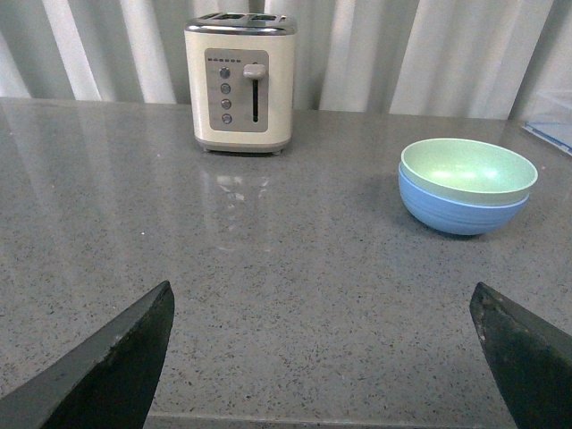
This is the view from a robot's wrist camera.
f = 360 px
What depth would a depth sensor at the camera report for point x=364, y=283?
1. 2.8 in 2. 12.7 in 3. 5.9 in

2

Estimate the camera's range to point x=79, y=193.
1. 17.5 in 2. 2.4 in 3. 9.1 in 4. 4.7 in

1

Which sits further from the lens, point x=245, y=145 or point x=107, y=194?
1. point x=107, y=194 2. point x=245, y=145

2

depth check: point x=249, y=200 beyond point x=345, y=158?
1. No 2. Yes

1

Can you tell how far point x=497, y=63 is from the camera?
1. 28.2 in 2. 12.9 in 3. 134.5 in 4. 61.6 in

1

Distance between point x=364, y=283 and point x=249, y=200 please
1. 33.6 in 2. 12.1 in 3. 20.2 in 4. 7.3 in

4

